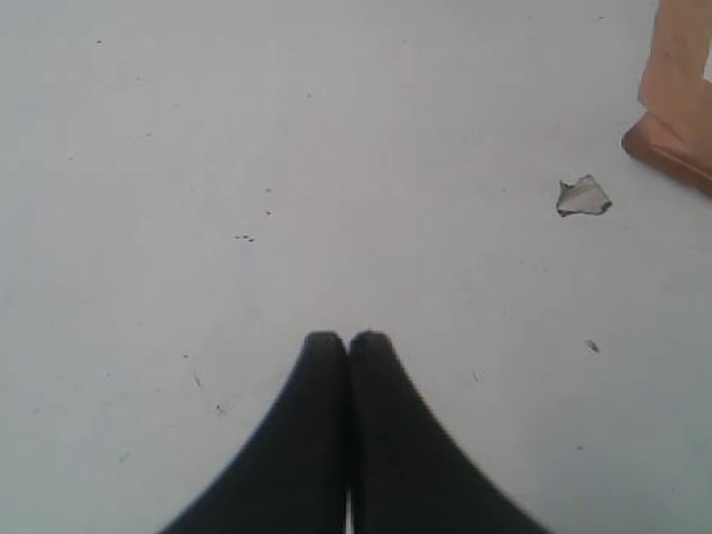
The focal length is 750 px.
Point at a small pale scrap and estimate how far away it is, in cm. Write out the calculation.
Pixel: (582, 197)
Endpoints: (558, 197), (605, 194)
Span in the image = √((605 - 558)² + (197 - 194)²) = 47 px
Physical span ≈ 1.9 cm
Distance = focal length × physical span / span in the image = 750 × 1.9 / 47 = 30.3 cm
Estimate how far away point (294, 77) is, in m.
0.414
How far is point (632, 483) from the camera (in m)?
0.231
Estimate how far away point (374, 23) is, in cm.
43.7
